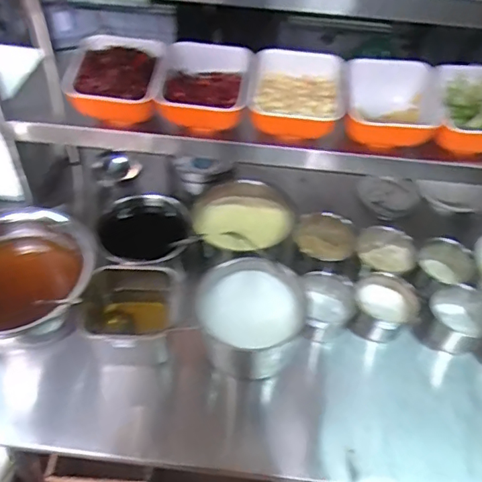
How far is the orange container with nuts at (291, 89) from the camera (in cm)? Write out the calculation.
Endpoints: (248, 95), (344, 95)
Real span ≈ 17.7 cm
Apparent span = 344 - 248 = 96 px
Focal length ≈ 490 px
Distance from the camera = focal length · real span / apparent span = 490 · 17.7 / 96 = 90.3 cm
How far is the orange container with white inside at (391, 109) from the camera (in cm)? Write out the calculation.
Endpoints: (344, 119), (438, 119)
Real span ≈ 17.0 cm
Apparent span = 438 - 344 = 94 px
Distance from the camera = focal length · real span / apparent span = 490 · 17.0 / 94 = 88.6 cm
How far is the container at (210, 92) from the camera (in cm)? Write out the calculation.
Endpoints: (212, 44), (198, 133)
Real span ≈ 16.8 cm
Apparent span = √((212 - 198)² + (133 - 44)²) = 90 px
Distance from the camera = focal length · real span / apparent span = 490 · 16.8 / 90 = 91.5 cm
